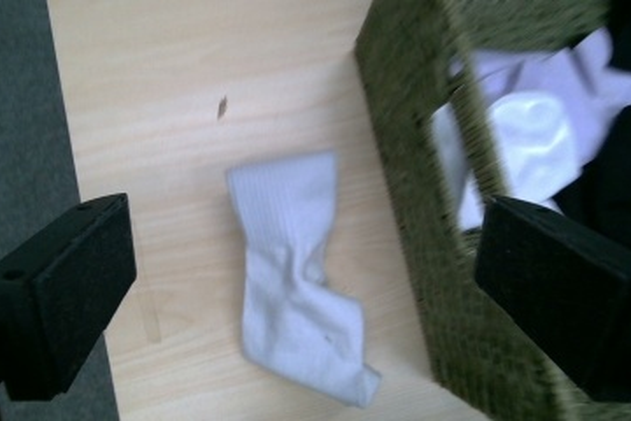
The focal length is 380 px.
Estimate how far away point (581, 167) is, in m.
0.28
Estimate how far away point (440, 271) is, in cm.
23.1
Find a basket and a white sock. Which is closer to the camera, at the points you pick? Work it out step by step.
Basket: pixel (419, 32), depth ≈ 19.8 cm
White sock: pixel (302, 321), depth ≈ 25.0 cm
Compare the depths: 19.8 < 25.0
Answer: basket
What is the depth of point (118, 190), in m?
0.27
